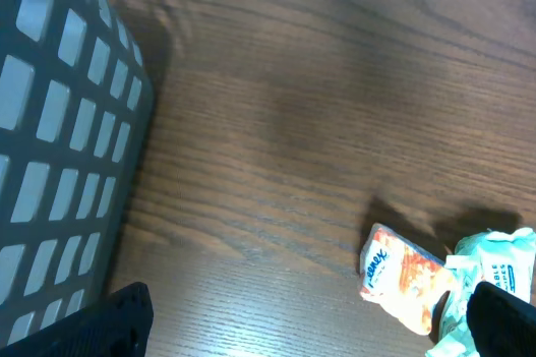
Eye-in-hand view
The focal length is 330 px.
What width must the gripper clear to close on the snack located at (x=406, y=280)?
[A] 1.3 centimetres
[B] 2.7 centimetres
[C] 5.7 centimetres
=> [C] 5.7 centimetres
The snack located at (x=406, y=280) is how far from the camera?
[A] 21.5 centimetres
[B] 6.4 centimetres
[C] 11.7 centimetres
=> [A] 21.5 centimetres
